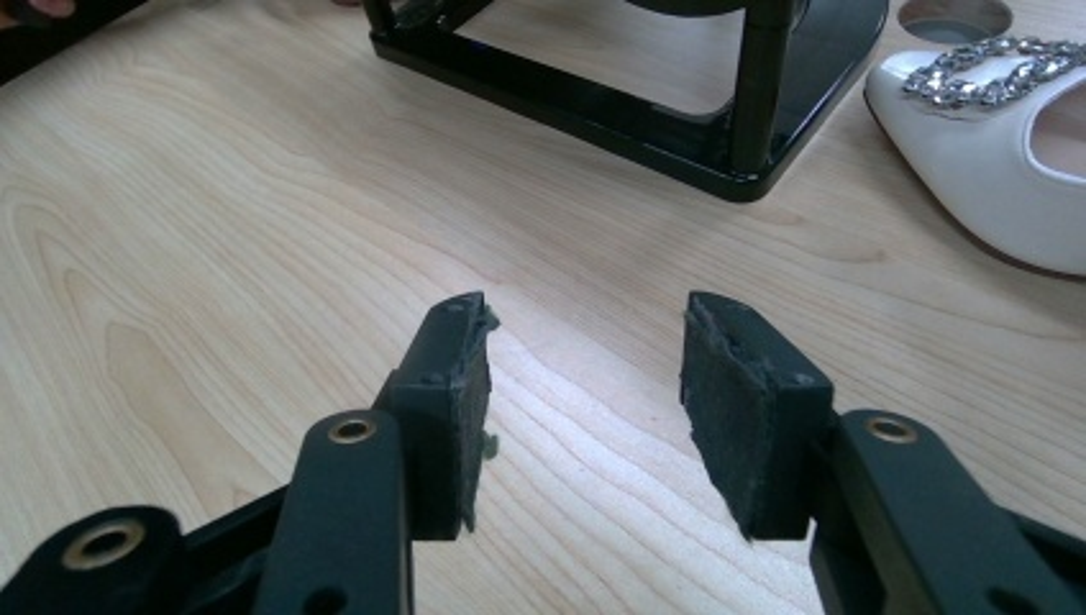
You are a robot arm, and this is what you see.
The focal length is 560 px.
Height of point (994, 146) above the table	1.5 inches
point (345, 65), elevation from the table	0.0 inches
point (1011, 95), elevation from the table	1.8 inches
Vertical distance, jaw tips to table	3.6 inches
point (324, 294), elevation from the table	0.0 inches
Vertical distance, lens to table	7.4 inches
